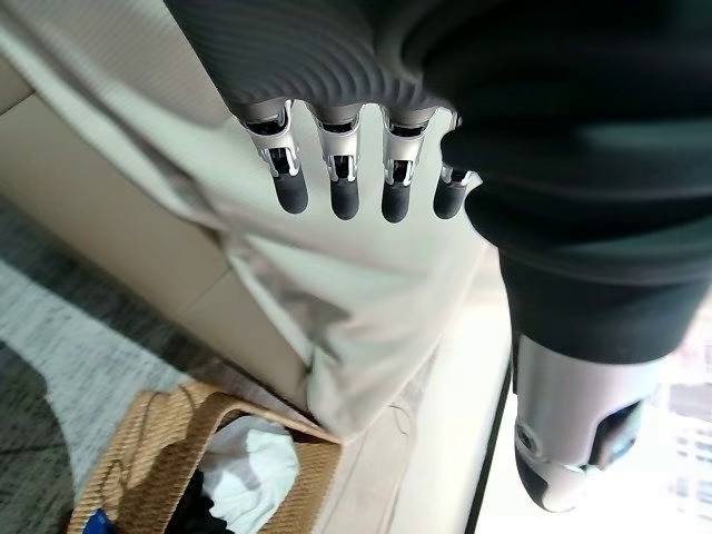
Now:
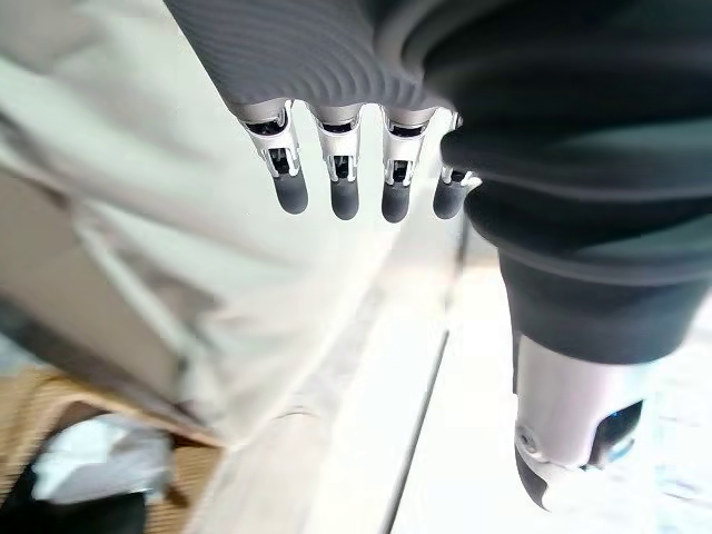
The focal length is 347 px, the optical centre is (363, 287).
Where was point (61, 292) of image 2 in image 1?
[218, 313]
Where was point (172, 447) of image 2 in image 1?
[297, 443]
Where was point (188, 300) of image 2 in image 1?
[313, 314]
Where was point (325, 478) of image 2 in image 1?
[413, 472]
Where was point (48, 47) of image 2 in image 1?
[218, 109]
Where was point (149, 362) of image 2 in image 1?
[281, 368]
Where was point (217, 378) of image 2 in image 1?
[337, 382]
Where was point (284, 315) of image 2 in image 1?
[399, 322]
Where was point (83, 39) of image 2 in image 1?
hidden
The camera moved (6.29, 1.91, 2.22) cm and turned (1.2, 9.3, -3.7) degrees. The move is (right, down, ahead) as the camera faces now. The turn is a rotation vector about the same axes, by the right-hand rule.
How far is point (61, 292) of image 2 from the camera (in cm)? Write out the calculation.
In image 1: (218, 313)
Lens distortion: small
With the camera's turn undone = (218, 313) rotated by (-1.2, -9.3, 3.7) degrees = (144, 311)
Disparity in x = 144 - 61 = 83 px
Pixels from centre = 144 - 363 = -219 px
Depth = (focal length * move right - pixels from centre * move ahead) / disparity = (347 * 6.29 - (-219) * 2.22) / 83 = (2182.63 - (-486.18)) / 83 = 2668.81 / 83 = 32.2 cm
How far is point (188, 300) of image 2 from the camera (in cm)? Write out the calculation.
In image 1: (313, 314)
Lens distortion: small
With the camera's turn undone = (313, 314) rotated by (-1.2, -9.3, 3.7) degrees = (252, 317)
Disparity in x = 252 - 188 = 64 px
Pixels from centre = 252 - 363 = -111 px
Depth = (focal length * move right - pixels from centre * move ahead) / disparity = (347 * 6.29 - (-111) * 2.22) / 64 = (2182.63 - (-246.42)) / 64 = 2429.05 / 64 = 38.0 cm
